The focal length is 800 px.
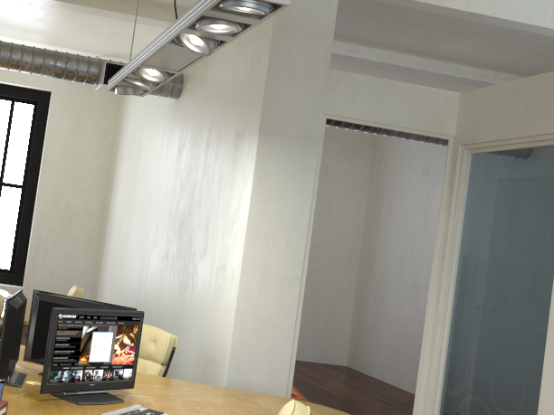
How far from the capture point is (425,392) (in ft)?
24.1

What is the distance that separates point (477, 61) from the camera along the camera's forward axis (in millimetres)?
10451

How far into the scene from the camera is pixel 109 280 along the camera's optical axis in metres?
11.9

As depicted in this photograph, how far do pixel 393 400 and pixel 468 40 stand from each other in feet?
16.8

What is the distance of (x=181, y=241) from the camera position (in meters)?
8.53

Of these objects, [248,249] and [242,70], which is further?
[242,70]

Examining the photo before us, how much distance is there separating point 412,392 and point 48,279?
591cm

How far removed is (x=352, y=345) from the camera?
14.7 m

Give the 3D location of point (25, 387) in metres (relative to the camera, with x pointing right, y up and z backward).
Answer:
(-1.54, -1.13, -4.81)

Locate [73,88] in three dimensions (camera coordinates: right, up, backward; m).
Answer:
(-3.34, 2.00, -13.00)

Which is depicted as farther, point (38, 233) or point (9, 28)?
point (38, 233)

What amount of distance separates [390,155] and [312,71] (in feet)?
25.1

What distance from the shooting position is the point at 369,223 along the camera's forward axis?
14.8m

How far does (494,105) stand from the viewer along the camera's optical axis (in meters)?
7.06

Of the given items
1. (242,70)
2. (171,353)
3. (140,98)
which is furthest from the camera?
(140,98)

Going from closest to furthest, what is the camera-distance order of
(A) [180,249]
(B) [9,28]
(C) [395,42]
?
(A) [180,249] < (C) [395,42] < (B) [9,28]

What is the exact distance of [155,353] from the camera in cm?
667

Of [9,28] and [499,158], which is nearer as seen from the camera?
[499,158]

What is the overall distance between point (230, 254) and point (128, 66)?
2182mm

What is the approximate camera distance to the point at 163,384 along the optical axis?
18.9ft

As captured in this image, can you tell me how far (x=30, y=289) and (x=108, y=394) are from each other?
8301 mm

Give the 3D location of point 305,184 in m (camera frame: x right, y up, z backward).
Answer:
(0.22, 0.19, -6.98)

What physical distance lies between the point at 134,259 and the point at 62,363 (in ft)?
19.5
